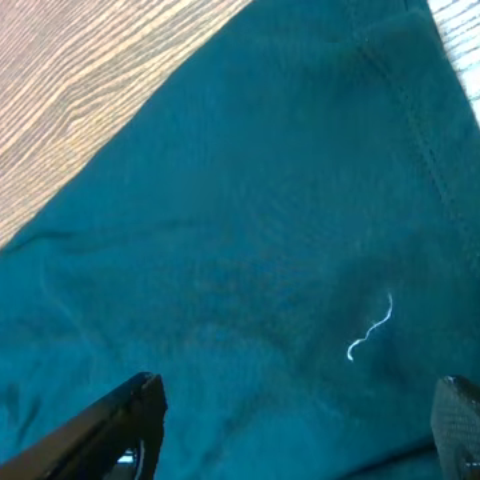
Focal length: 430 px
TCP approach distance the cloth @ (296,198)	9.6cm
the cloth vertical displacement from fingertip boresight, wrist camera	1.2cm up
